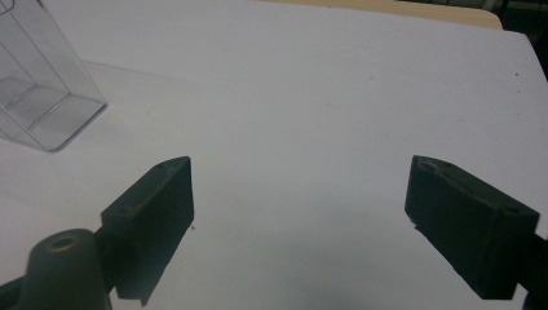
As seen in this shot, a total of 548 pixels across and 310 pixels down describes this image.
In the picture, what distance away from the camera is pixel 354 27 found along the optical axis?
31.6cm

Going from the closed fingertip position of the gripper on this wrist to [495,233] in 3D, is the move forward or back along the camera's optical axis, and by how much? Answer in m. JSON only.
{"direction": "back", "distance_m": 0.046}

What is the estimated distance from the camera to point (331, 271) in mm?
149

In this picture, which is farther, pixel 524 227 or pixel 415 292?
pixel 415 292

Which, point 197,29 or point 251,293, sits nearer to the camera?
point 251,293

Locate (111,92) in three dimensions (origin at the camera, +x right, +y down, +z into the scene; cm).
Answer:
(-15.1, -5.8, 26.0)

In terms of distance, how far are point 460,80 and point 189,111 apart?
0.24m

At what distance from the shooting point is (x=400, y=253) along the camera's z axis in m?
0.15

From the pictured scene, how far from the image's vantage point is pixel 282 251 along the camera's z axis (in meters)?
0.16

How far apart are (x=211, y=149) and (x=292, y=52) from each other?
5.74 inches

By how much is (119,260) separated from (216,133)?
0.523ft

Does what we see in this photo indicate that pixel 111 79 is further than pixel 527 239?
Yes

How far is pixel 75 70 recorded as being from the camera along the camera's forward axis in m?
0.21

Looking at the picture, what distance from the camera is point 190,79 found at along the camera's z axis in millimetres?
267

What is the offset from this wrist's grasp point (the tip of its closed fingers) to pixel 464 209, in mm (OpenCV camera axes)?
(43, 8, -37)

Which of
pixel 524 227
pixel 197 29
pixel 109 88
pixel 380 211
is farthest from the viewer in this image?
pixel 197 29

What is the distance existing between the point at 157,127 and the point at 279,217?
0.13 metres

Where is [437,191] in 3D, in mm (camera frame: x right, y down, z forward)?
(49, 11, 84)

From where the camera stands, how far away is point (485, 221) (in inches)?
2.71

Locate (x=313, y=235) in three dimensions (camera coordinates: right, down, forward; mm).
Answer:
(23, 47, 162)

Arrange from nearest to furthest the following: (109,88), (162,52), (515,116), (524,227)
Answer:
(524,227), (515,116), (109,88), (162,52)

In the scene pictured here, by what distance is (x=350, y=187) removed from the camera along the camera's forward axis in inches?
7.17

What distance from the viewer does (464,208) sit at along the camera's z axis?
7.5cm

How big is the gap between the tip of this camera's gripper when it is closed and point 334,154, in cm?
9.5

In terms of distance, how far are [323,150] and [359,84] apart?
86mm

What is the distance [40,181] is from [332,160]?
20.6cm

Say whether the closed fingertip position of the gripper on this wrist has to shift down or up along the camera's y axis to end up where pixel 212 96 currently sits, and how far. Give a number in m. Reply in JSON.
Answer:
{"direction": "up", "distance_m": 0.058}
